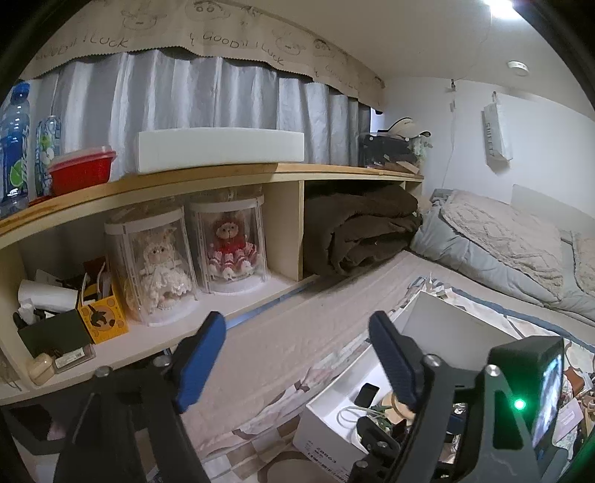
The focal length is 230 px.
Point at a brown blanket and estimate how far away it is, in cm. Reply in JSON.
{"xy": [350, 232], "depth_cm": 51.8}
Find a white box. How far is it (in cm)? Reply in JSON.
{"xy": [162, 149], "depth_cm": 21.6}
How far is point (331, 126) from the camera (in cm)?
93.7
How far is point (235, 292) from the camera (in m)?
0.509
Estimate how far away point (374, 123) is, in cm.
119.0
